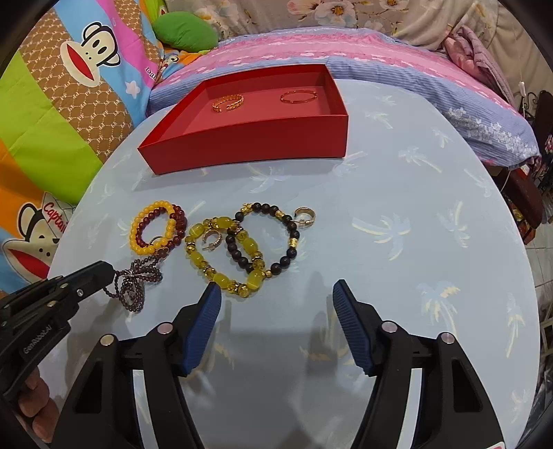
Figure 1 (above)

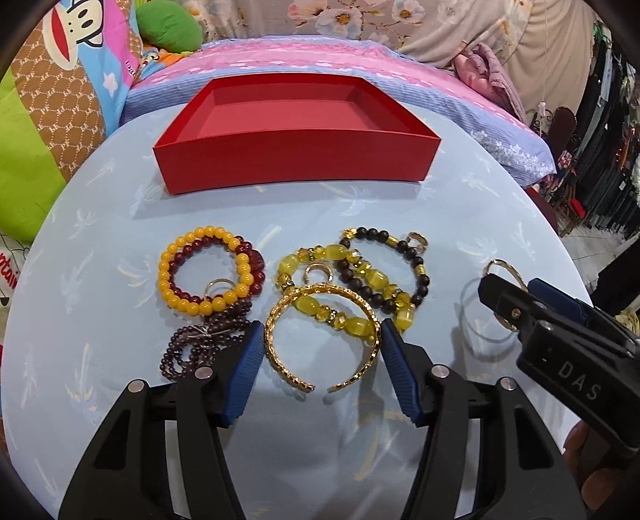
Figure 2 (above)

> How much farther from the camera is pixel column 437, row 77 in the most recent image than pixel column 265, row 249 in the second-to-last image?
52.7 cm
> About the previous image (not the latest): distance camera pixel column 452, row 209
around 15.6 cm
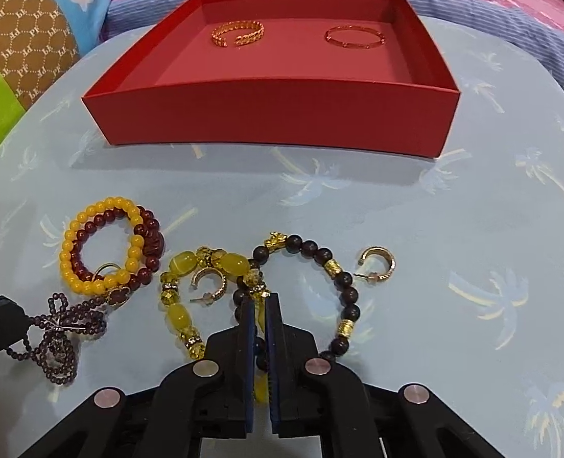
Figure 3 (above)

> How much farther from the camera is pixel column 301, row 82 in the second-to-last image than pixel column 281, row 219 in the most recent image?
14.5 cm
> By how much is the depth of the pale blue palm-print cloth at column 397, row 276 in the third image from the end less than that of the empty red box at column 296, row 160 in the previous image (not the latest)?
4.8 cm
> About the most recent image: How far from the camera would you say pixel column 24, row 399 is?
around 11.5 cm
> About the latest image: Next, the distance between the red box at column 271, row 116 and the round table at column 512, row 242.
around 15.8 cm
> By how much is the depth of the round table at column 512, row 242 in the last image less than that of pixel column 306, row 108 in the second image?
16.4 cm
